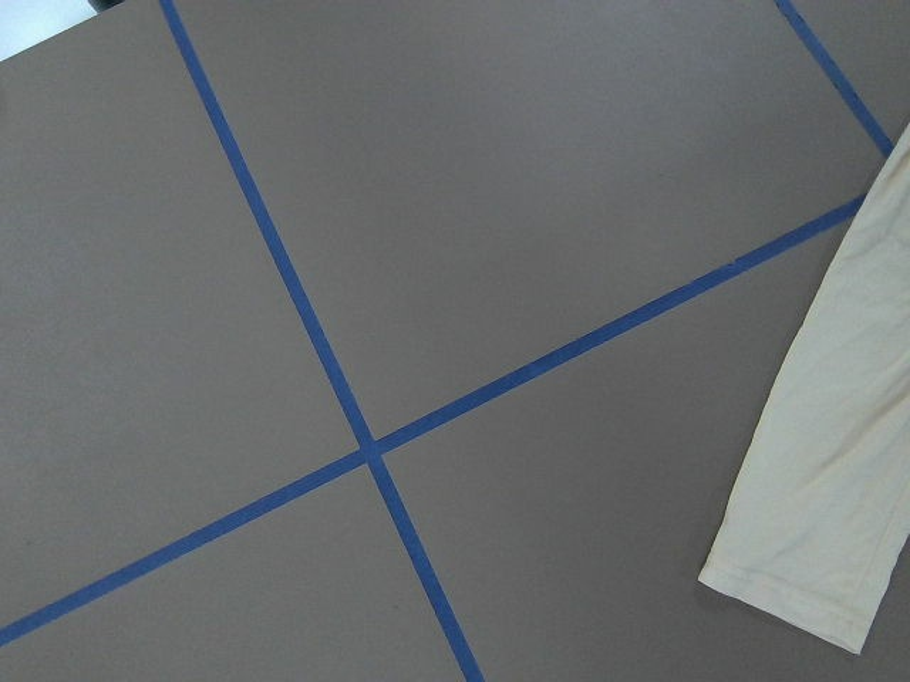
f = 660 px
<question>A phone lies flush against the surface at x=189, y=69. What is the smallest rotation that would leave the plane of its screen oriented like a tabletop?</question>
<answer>0 deg</answer>
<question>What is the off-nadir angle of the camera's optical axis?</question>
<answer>13 deg</answer>
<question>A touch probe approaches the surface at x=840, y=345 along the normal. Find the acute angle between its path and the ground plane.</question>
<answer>87 deg</answer>
